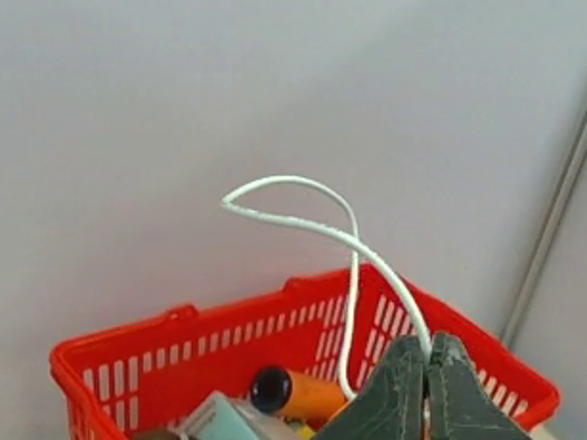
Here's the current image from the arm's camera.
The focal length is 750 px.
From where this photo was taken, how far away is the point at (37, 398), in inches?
35.6 inches
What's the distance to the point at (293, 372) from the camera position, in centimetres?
95.7 centimetres
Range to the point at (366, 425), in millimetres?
96 millimetres
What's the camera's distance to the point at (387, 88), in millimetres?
907 millimetres
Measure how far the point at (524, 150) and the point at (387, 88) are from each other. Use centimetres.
28.9 centimetres
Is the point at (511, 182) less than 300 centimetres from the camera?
Yes
